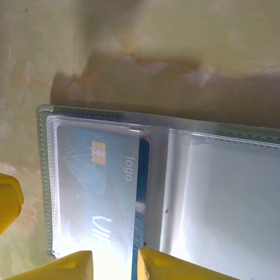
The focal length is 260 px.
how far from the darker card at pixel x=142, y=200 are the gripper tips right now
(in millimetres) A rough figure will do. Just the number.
33
